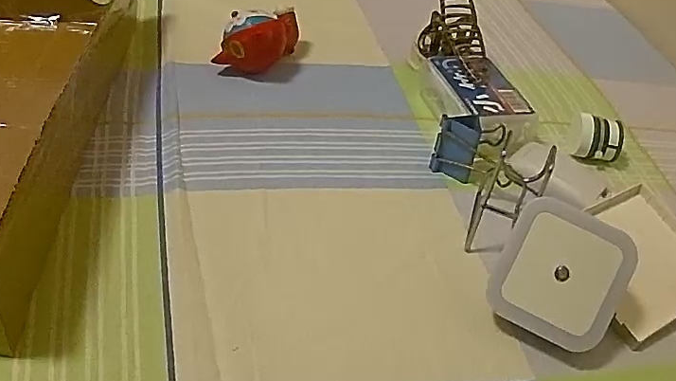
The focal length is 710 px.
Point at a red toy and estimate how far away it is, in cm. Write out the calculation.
Position in the image: (258, 39)
Edges: (253, 11), (258, 73)
Size in pixels = sqrt((258 - 253)**2 + (73 - 11)**2) = 62 px
Physical size ~ 4.4 cm
Depth = focal length * physical size / size in pixels = 710 * 4.4 / 62 = 50.4 cm
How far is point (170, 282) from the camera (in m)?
0.35
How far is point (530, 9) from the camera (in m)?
0.65
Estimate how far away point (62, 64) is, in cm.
47.8
